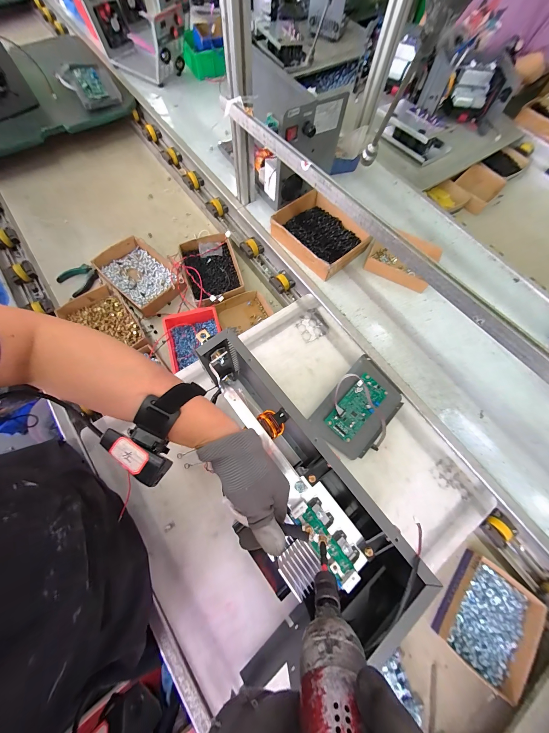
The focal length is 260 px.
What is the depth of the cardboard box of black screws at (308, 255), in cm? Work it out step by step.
Endpoints: (284, 206), (350, 262)
True size ≈ 23.9 cm
Size in the image = √((350 - 284)² + (262 - 206)²) = 87 px
Depth = focal length · true size / size in the image = 260 · 23.9 / 87 = 71.4 cm
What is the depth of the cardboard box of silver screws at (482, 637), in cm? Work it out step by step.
Endpoints: (466, 549), (515, 706)
True size ≈ 31.4 cm
Size in the image = √((515 - 466)² + (706 - 549)²) = 164 px
Depth = focal length · true size / size in the image = 260 · 31.4 / 164 = 49.8 cm
